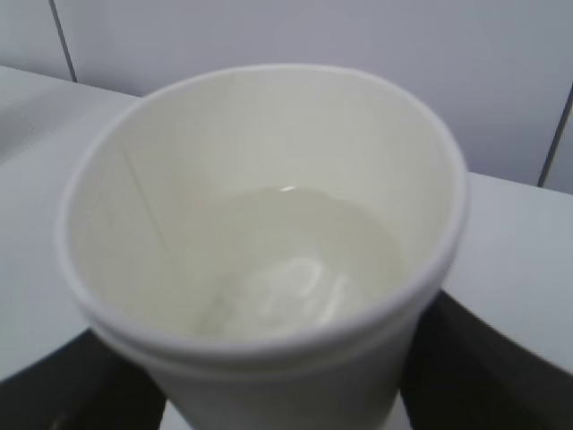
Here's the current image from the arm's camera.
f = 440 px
The spot at pixel column 37, row 89 sits 40 centimeters from the camera.
The z-distance from the camera to the spot at pixel column 146, row 90 is 39 centimeters.
The spot at pixel column 380, row 12 appears at a camera distance of 27 centimeters.
Of the spot at pixel column 29, row 288 and the spot at pixel column 524, row 99, the camera is farther from the spot at pixel column 524, row 99.
The spot at pixel column 518, row 313 appears at a camera distance of 18 centimeters.
In the real scene, the spot at pixel column 94, row 46 and the spot at pixel column 29, row 288 are separated by 26 centimeters, point to point.
